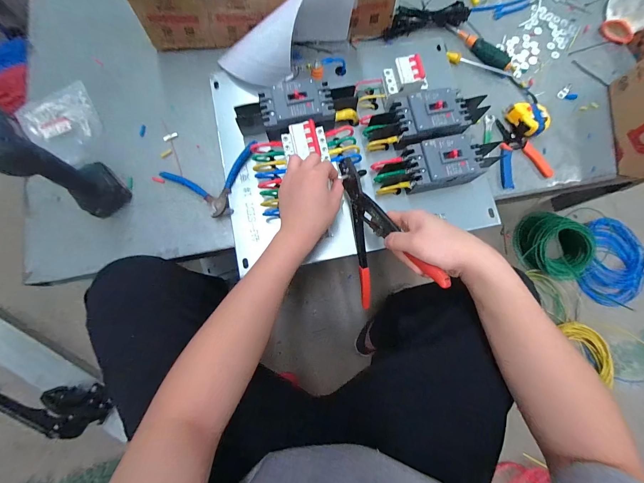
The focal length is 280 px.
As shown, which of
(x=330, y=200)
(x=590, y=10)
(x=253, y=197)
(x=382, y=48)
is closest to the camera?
(x=330, y=200)

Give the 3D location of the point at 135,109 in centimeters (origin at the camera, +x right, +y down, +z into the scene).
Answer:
(-37.7, -26.6, 55.8)

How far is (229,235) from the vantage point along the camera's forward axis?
1.665ft

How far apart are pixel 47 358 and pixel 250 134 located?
846mm

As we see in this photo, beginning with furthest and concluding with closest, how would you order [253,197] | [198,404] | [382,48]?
[382,48] > [253,197] > [198,404]

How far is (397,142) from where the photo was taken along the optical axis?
52.3cm

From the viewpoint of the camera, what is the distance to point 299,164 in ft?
1.39

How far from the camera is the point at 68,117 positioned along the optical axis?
52.6 cm

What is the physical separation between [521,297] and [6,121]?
63.4 cm

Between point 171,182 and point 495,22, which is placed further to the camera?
point 495,22

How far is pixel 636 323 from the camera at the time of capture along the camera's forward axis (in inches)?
39.72

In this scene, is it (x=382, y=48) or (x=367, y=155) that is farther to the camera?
(x=382, y=48)

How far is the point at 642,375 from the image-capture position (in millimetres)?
950

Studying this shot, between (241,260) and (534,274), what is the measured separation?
101.8 centimetres

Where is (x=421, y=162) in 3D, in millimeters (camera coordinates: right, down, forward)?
(175, -139, 488)

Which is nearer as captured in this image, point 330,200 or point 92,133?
point 330,200

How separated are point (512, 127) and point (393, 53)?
30.0 cm

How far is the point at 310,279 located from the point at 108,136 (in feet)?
2.09

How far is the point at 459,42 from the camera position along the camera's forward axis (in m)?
0.62

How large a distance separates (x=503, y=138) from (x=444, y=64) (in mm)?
205

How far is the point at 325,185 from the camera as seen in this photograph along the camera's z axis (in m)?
0.40

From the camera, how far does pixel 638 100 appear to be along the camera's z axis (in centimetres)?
56.0

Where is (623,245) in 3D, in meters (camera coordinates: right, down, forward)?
(1.106, 0.015, 1.013)
